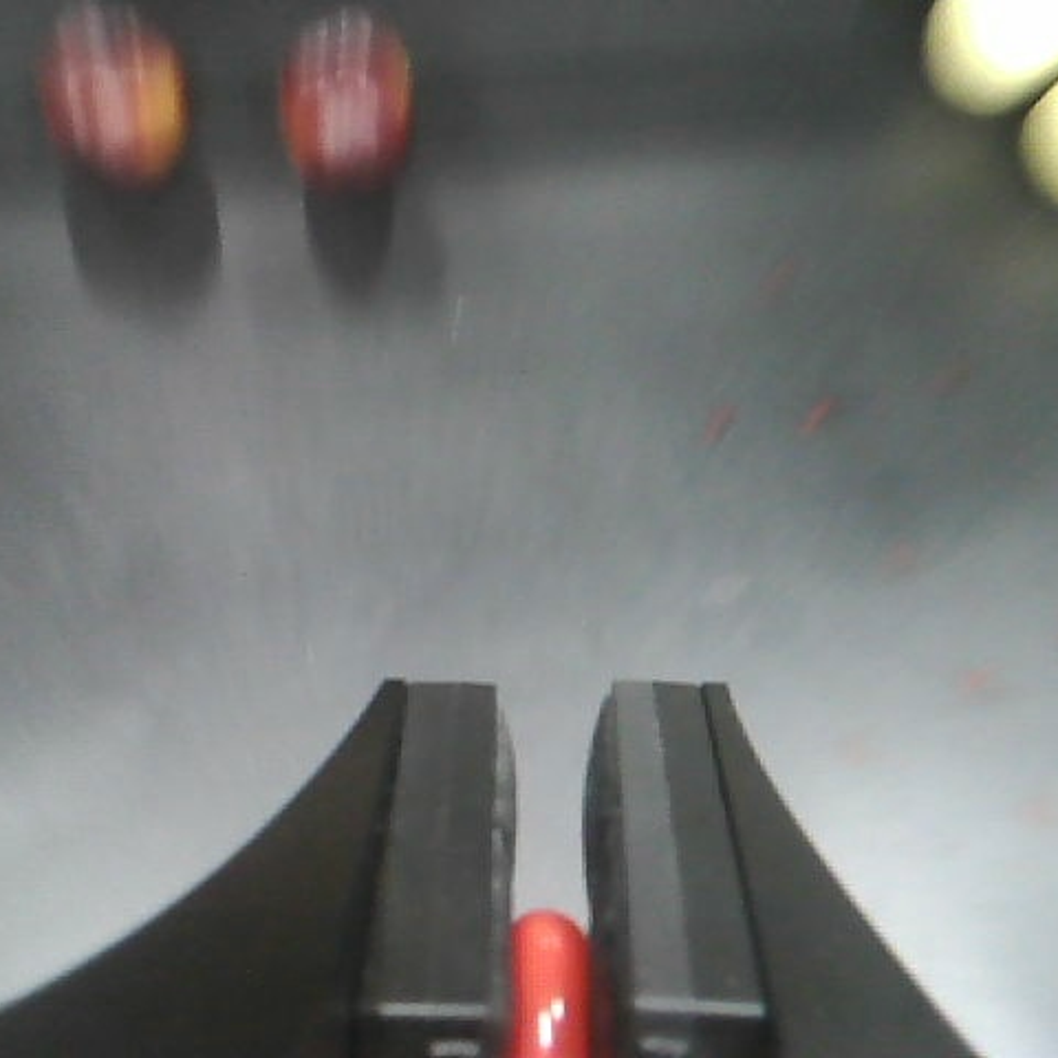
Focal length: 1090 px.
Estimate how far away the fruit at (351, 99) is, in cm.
52.0
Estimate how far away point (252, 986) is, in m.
0.064
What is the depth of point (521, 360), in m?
0.516
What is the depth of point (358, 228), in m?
0.548
